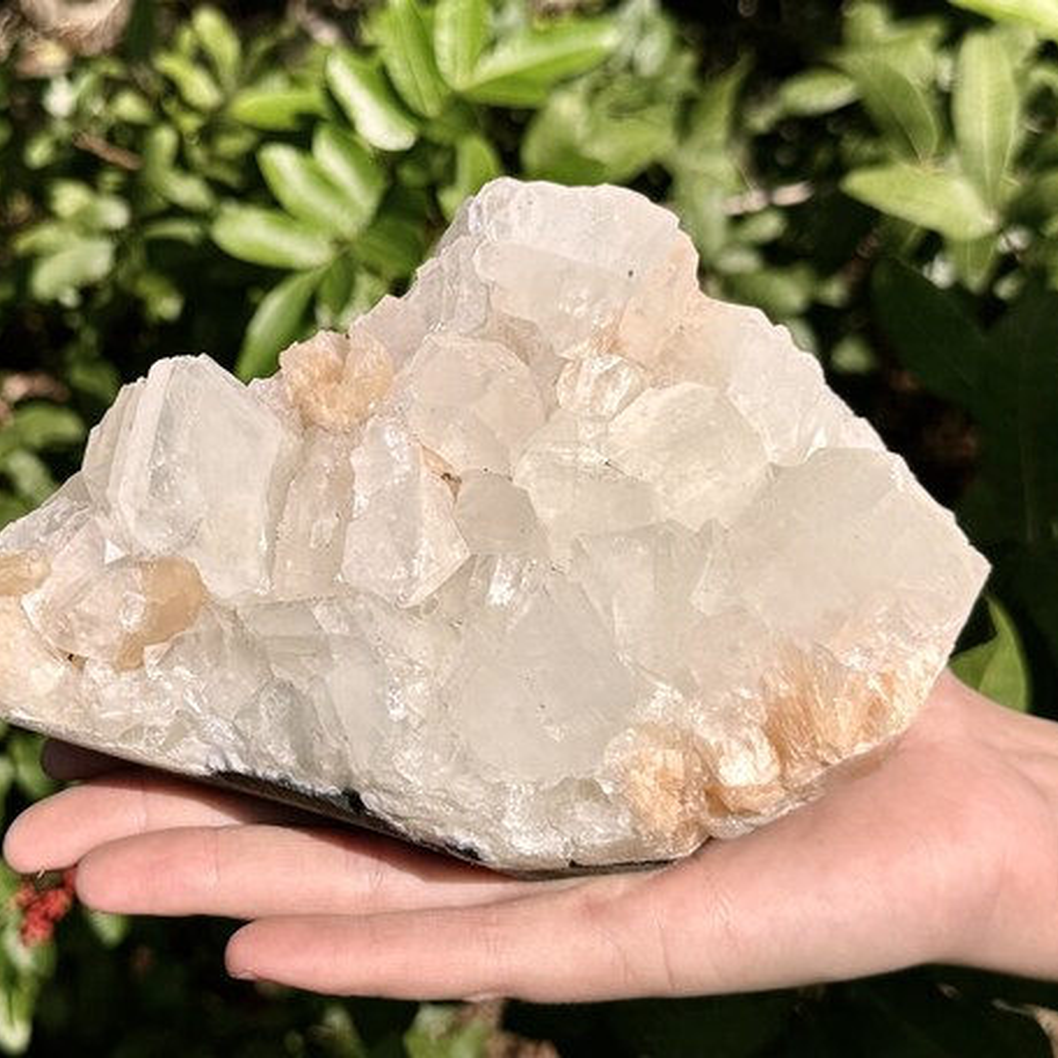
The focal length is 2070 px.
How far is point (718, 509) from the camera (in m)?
0.380
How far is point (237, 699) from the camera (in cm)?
38.6
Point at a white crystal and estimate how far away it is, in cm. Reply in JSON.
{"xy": [488, 562], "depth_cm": 37.5}
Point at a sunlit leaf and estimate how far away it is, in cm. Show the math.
Pixel: (987, 112)
Edge pixels: (982, 33), (991, 205)
Size in pixels = sqrt((991 - 982)**2 + (205 - 33)**2) = 172 px
Real size ~ 3.8 cm
Distance from the camera = focal length * real size / size in pixels = 2070 * 3.8 / 172 = 45.7 cm
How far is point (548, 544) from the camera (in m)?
0.379
